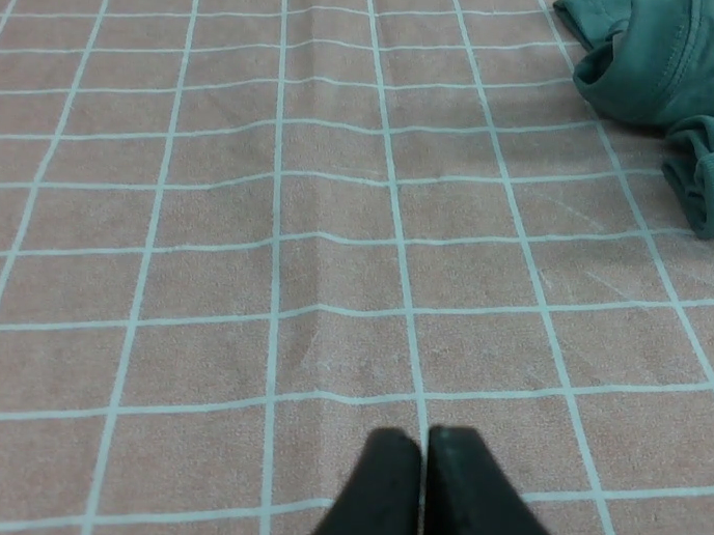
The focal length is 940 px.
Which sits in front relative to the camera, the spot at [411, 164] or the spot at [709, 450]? spot at [709, 450]
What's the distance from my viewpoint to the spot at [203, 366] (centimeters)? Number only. 30.7
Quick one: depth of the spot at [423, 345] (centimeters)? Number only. 31.2
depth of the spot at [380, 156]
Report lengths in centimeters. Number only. 40.0
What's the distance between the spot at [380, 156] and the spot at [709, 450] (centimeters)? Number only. 18.6
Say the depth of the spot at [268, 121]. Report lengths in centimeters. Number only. 41.7
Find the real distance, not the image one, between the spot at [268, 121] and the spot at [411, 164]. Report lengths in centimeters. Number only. 6.9
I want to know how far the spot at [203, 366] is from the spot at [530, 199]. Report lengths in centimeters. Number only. 15.2
